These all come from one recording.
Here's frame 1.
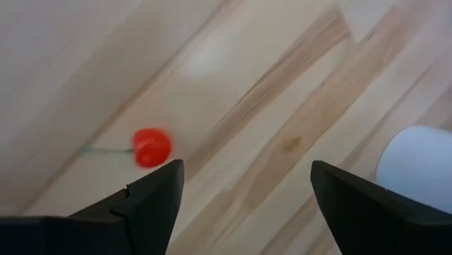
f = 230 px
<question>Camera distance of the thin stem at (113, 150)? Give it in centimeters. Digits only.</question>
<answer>14.7</answer>
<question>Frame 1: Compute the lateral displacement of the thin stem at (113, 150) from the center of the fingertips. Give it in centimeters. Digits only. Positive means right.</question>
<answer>-8.4</answer>
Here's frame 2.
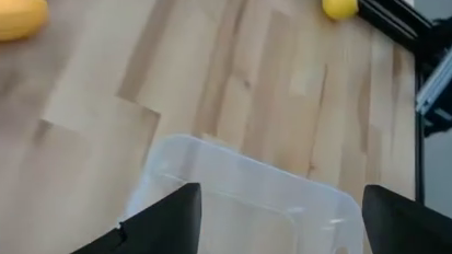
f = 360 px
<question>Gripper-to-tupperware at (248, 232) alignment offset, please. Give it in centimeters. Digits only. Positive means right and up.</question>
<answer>-1.4, -14.8</answer>
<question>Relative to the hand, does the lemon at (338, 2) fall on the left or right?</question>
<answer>right</answer>
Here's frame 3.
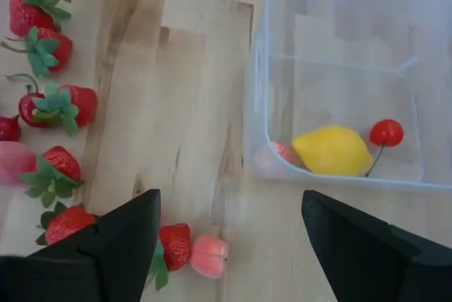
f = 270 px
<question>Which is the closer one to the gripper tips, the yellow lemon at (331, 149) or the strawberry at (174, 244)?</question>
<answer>strawberry</answer>
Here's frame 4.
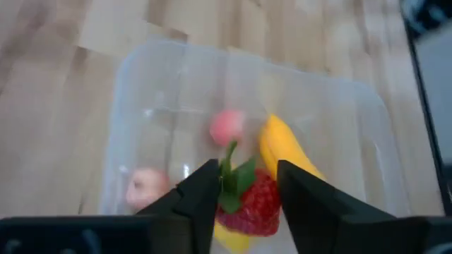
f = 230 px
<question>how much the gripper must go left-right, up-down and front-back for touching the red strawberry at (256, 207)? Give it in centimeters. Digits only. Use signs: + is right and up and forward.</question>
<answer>+0.3, -1.6, -0.8</answer>
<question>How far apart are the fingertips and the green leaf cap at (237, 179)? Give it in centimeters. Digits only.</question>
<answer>0.8</answer>
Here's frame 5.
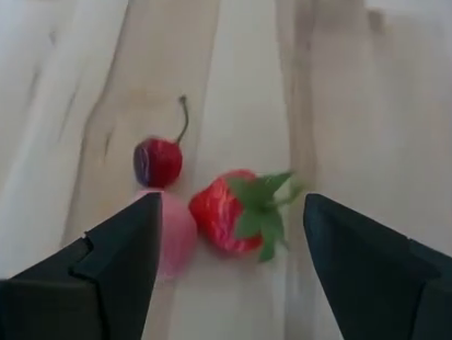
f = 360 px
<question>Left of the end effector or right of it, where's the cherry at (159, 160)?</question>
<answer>left</answer>
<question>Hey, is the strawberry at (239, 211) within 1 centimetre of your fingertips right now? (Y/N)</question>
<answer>N</answer>
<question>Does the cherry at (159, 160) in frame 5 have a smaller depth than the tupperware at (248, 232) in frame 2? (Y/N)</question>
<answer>Y</answer>
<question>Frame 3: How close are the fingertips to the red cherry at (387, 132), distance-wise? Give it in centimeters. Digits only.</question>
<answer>19.6</answer>
